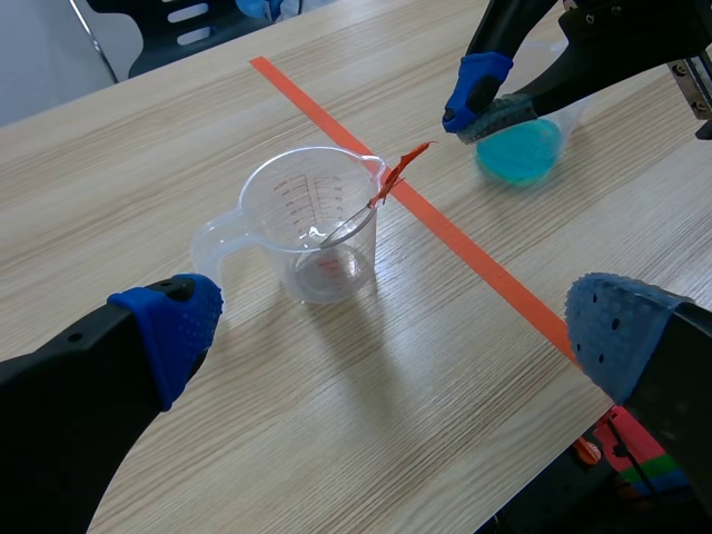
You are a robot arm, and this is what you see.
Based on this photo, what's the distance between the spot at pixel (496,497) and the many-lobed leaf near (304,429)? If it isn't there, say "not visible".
not visible
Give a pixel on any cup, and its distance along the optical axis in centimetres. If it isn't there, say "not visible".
(316,228), 36.6 centimeters
